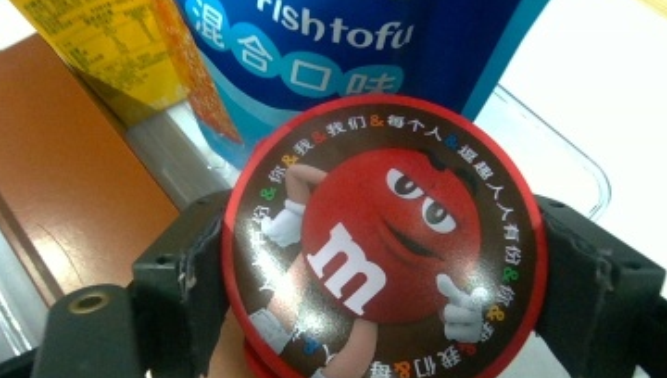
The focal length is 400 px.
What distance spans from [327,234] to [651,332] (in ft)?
0.19

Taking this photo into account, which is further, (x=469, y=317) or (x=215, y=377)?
(x=215, y=377)

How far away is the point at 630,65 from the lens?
234 mm

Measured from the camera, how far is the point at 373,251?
81mm

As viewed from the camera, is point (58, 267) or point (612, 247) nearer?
point (612, 247)

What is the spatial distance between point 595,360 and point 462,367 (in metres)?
0.02

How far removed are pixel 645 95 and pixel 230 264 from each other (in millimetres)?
253

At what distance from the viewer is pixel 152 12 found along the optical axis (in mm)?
157

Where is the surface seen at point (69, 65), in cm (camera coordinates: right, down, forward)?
(-10.6, -4.9, 16.1)

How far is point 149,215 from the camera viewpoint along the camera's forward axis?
13.2 cm

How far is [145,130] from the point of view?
0.697 feet

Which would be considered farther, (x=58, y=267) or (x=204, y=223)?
(x=58, y=267)

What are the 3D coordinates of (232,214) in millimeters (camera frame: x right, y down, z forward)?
(-21, 5, 84)

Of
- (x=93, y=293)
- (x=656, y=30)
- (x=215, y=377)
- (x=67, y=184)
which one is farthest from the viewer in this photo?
(x=656, y=30)

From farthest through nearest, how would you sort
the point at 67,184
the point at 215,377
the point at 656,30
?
the point at 656,30, the point at 67,184, the point at 215,377

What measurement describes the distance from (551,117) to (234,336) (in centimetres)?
20.2

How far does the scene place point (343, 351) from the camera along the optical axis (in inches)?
3.00

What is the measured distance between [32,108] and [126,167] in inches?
1.82

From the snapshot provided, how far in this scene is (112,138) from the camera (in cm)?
14.3

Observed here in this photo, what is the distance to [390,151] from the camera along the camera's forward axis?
3.40 inches

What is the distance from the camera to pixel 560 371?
0.558 feet

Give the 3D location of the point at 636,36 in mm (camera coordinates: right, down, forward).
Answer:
(181, -91, 242)

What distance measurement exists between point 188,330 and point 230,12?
0.225 feet
